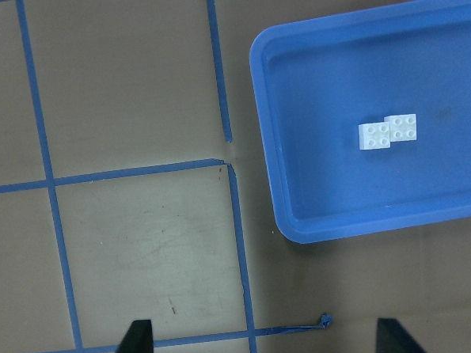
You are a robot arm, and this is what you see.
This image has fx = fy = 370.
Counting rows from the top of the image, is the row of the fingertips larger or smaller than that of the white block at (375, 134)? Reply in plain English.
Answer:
The row number is larger for the fingertips.
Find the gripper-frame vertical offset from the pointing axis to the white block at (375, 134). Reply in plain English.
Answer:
The up/down move of the end effector in its own frame that lines it up with the white block at (375, 134) is 9.7 cm up.
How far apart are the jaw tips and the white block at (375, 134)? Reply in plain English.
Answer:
The straight-line distance between the gripper tips and the white block at (375, 134) is 35.4 cm.
